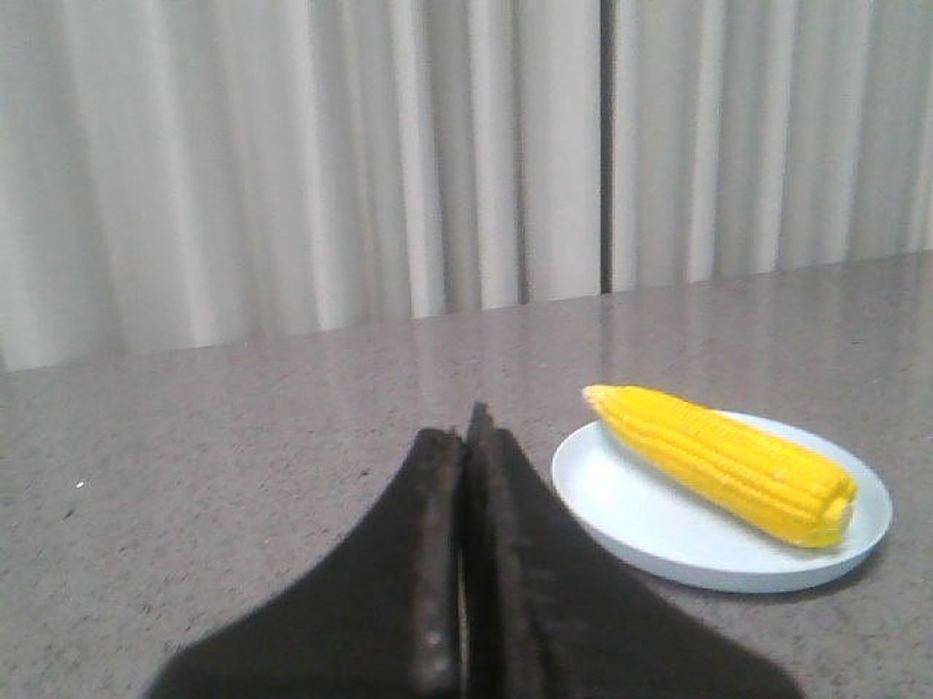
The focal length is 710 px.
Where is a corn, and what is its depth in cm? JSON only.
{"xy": [785, 488], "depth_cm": 36.8}
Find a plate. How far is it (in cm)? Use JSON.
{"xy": [649, 520], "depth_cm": 40.6}
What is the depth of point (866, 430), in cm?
51.3
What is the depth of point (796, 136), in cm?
94.0
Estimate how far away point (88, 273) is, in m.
0.727
